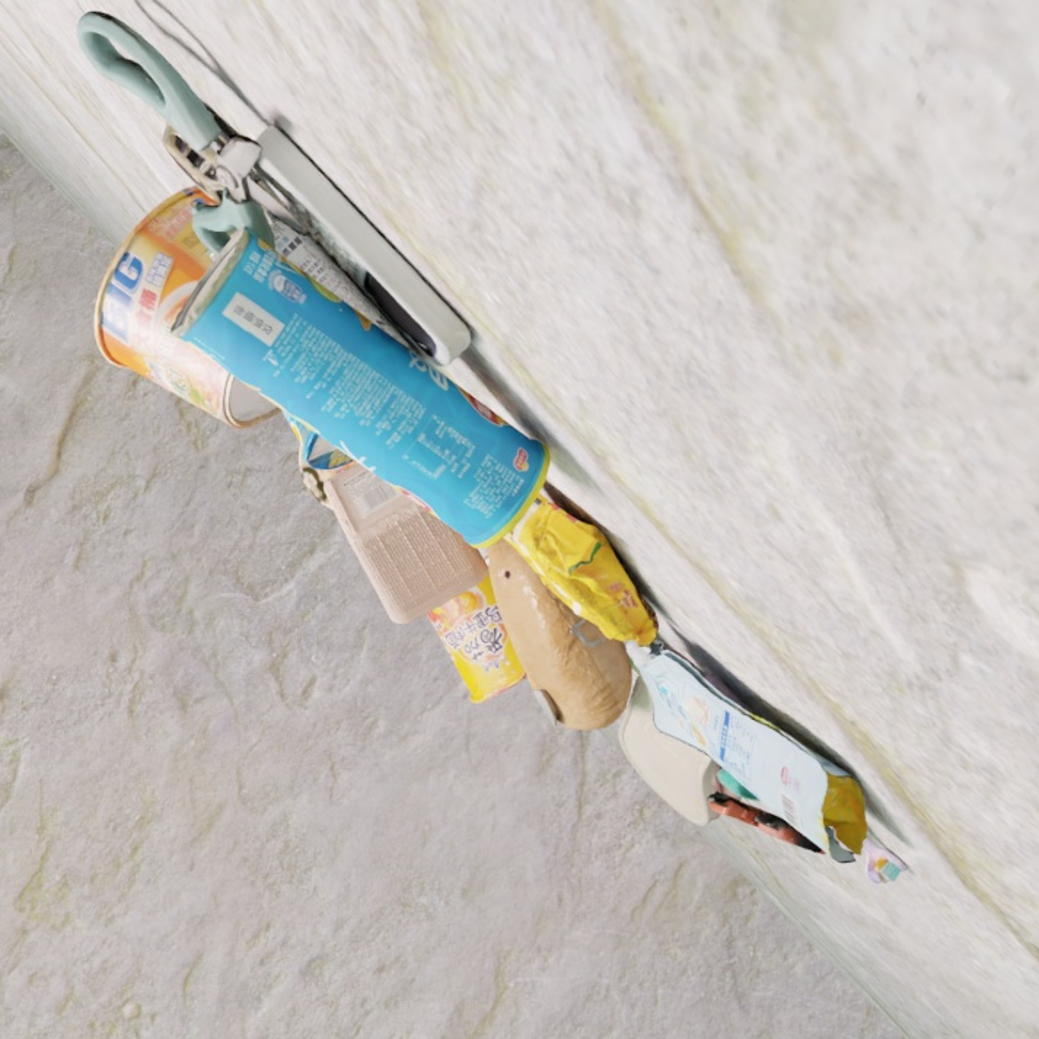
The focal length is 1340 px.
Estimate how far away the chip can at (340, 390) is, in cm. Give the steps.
Edge pixels: (206, 278), (527, 507)
True size parallel to the image plane ≈ 21.6 cm
Apparent size = √((527 - 206)² + (507 - 278)²) = 394 px
Distance from the camera = focal length · true size / apparent size = 1340 · 21.6 / 394 = 73.5 cm
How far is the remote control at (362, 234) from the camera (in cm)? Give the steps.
Edge pixels: (258, 137), (461, 354)
True size parallel to the image plane ≈ 15.5 cm
Apparent size = √((461 - 258)² + (354 - 137)²) = 297 px
Distance from the camera = focal length · true size / apparent size = 1340 · 15.5 / 297 = 69.9 cm
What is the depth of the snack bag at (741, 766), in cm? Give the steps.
Edge pixels: (638, 677), (866, 839)
True size parallel to the image plane ≈ 18.5 cm
Apparent size = √((866 - 638)² + (839 - 677)²) = 280 px
Distance from the camera = focal length · true size / apparent size = 1340 · 18.5 / 280 = 88.5 cm
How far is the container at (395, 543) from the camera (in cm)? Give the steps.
Edge pixels: (354, 462), (436, 608)
True size parallel to the image plane ≈ 13.3 cm
Apparent size = √((436 - 354)² + (608 - 462)²) = 167 px
Distance from the camera = focal length · true size / apparent size = 1340 · 13.3 / 167 = 106.7 cm
